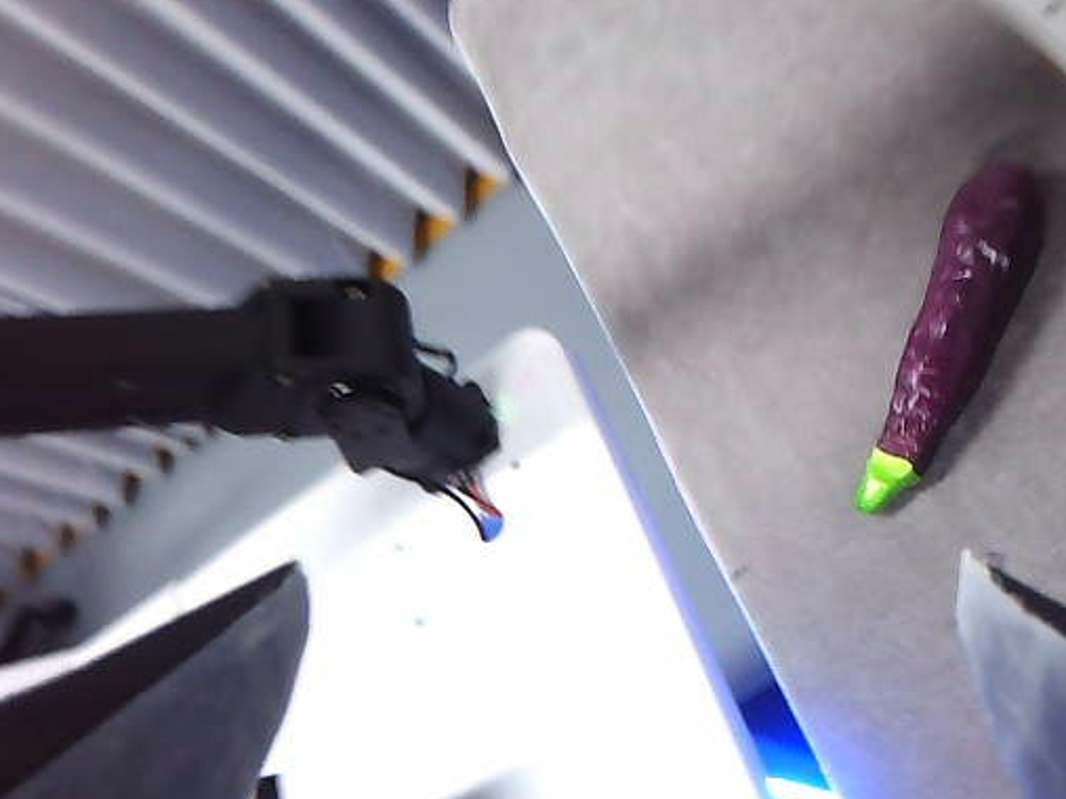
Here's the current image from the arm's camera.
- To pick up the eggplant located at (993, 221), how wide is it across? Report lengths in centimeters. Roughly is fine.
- 4 cm
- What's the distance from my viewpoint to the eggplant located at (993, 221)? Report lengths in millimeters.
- 413 mm
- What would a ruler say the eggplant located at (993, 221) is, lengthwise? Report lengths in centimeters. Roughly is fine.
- 15 cm
